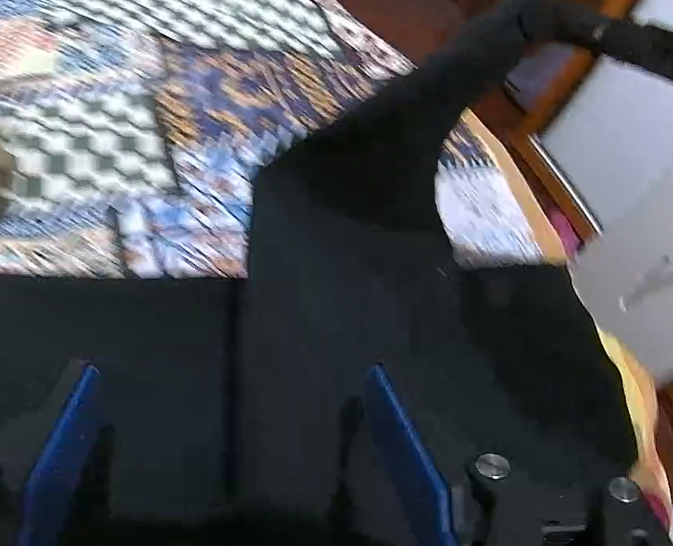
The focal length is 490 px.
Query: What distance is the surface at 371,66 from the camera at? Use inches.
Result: roughly 16.9 in
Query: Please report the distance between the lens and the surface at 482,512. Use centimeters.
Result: roughly 6.9 cm
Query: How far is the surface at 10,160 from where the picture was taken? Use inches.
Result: roughly 7.9 in
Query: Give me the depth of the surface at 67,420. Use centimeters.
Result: roughly 7.8 cm
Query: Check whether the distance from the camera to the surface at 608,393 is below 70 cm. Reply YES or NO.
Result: YES
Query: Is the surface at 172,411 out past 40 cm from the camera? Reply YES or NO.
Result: NO
